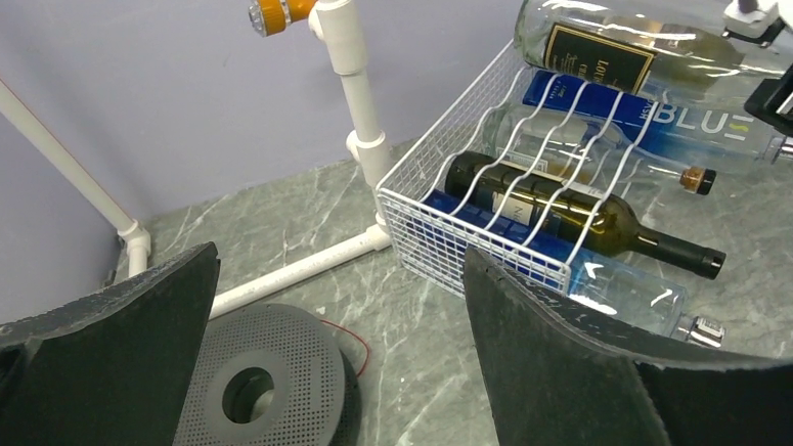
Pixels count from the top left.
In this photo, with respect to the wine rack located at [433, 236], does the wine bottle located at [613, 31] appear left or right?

right

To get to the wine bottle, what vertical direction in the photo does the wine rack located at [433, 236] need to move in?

up

